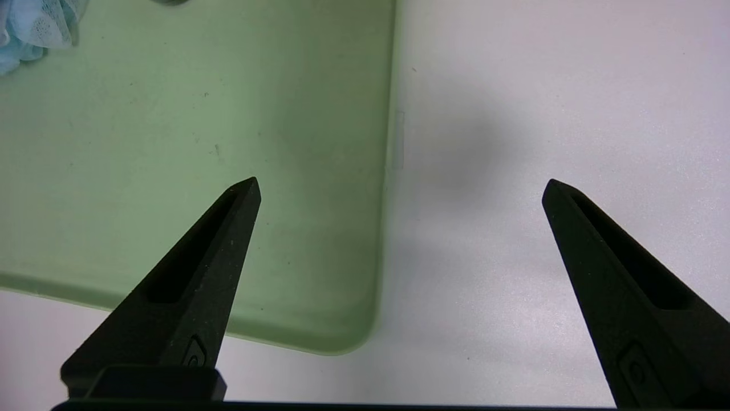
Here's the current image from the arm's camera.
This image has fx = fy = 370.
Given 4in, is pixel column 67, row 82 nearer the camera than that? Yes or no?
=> no
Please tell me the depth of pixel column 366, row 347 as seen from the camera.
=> 8.9in
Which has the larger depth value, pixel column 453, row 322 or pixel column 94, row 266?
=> pixel column 94, row 266
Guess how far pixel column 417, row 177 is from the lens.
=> 8.0in
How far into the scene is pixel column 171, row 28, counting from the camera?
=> 8.6in
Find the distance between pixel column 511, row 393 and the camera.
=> 8.3in
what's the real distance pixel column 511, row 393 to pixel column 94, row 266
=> 11.3in
